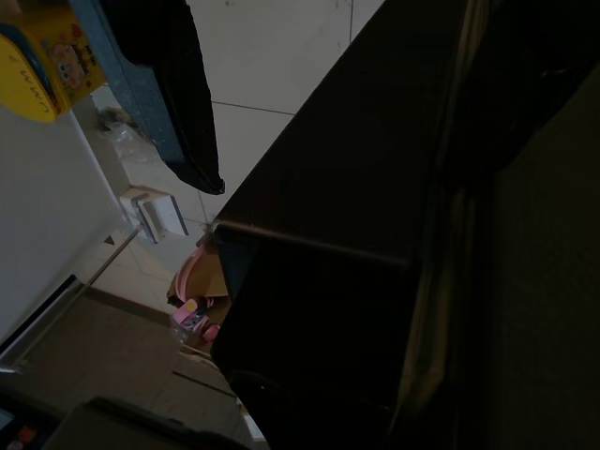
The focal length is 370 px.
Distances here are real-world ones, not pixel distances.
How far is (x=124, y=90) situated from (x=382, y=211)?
0.184 ft

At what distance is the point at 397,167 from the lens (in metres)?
0.085

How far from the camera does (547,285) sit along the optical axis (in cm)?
7.8

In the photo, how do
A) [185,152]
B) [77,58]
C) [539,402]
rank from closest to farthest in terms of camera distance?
[539,402]
[185,152]
[77,58]

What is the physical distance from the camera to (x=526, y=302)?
3.04 inches

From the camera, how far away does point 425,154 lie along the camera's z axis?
0.285 feet

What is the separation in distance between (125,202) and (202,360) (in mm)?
653

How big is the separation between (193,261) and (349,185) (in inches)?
44.09

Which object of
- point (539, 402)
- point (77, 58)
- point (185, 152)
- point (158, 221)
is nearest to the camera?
point (539, 402)

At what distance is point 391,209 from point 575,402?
4.9 cm

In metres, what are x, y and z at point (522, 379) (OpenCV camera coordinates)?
(0.043, 0.029, 0.071)

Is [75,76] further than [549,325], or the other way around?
[75,76]

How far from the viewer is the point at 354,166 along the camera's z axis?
0.089 metres

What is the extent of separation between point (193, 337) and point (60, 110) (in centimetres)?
69.2

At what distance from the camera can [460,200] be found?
0.091 metres

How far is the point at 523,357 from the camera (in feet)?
0.238

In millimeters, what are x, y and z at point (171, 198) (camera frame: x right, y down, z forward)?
(-441, -113, 1265)

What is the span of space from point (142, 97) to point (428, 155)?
0.206 ft

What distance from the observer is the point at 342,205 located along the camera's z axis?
0.262 feet

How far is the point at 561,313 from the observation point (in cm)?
7.5

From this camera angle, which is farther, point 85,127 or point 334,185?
point 85,127

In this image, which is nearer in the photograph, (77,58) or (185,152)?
(185,152)

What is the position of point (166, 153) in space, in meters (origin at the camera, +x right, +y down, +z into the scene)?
(-0.031, -0.018, 0.087)
